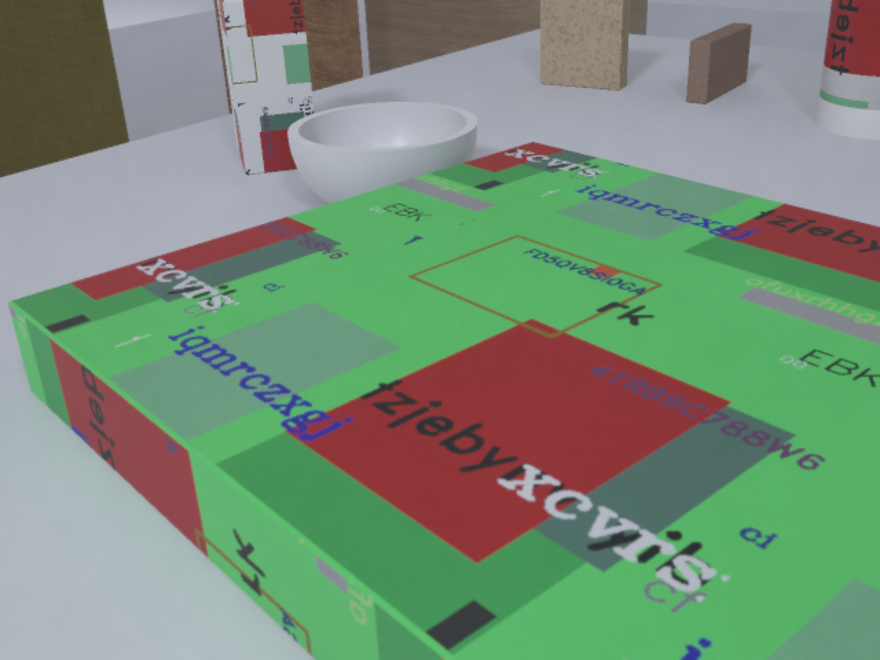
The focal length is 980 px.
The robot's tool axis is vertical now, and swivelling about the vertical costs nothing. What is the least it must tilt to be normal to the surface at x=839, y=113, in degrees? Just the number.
90
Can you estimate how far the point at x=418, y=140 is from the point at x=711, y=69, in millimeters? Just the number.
205
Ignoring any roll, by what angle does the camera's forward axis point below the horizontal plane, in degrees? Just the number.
26
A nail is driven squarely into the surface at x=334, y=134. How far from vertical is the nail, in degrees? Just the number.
78
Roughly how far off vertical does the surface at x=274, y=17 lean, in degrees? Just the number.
0
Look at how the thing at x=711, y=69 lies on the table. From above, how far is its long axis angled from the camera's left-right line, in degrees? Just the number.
54
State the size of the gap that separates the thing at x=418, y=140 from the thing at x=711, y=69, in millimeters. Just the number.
186
